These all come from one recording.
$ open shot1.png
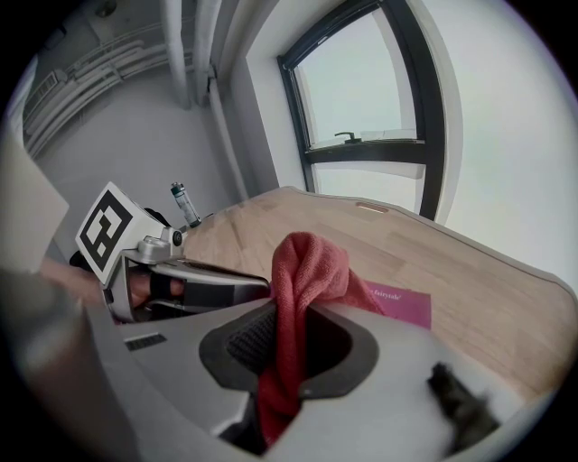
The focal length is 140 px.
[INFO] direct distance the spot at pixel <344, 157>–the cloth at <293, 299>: 92.8 centimetres
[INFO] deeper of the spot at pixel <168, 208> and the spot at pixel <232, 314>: The spot at pixel <168, 208>
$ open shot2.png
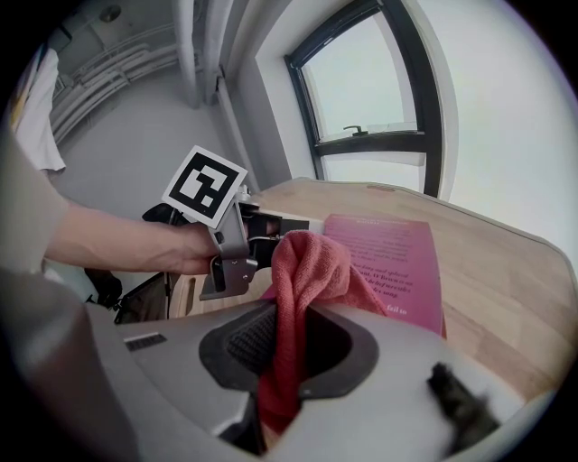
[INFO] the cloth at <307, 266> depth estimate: 9.7 centimetres
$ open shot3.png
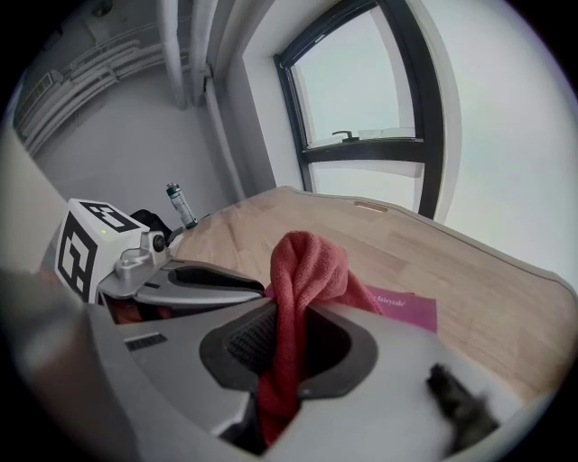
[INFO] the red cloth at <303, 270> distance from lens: 9.7 centimetres
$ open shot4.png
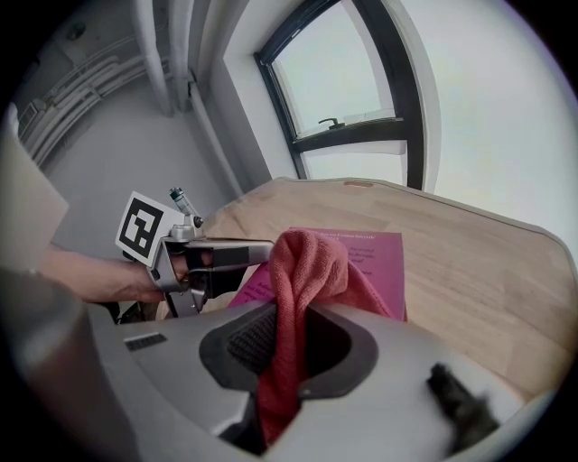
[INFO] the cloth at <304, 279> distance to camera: 9.6 centimetres
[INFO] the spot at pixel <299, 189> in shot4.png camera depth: 58.9 centimetres
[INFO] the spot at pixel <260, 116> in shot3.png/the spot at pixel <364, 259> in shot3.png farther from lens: The spot at pixel <260, 116> in shot3.png
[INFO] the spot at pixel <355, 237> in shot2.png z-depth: 17.3 centimetres
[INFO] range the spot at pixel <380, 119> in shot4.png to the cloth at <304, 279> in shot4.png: 82.0 centimetres
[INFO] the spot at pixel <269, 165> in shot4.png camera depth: 104.0 centimetres
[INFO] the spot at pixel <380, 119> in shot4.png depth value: 48.8 centimetres
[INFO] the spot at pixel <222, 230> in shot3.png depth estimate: 50.3 centimetres
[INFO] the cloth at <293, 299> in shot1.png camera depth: 9.1 centimetres
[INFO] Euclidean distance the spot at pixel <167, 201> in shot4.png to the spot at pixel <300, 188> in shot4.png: 193.4 centimetres
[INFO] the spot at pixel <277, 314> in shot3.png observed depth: 8.7 centimetres
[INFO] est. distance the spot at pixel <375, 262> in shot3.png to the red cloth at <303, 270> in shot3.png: 18.1 centimetres
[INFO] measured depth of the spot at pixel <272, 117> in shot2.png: 89.6 centimetres
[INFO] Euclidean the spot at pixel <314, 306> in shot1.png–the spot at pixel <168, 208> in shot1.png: 220.3 centimetres
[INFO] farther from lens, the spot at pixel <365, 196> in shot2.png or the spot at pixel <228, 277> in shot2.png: The spot at pixel <365, 196> in shot2.png
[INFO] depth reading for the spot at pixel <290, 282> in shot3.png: 9.6 centimetres
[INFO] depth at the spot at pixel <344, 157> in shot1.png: 78.6 centimetres
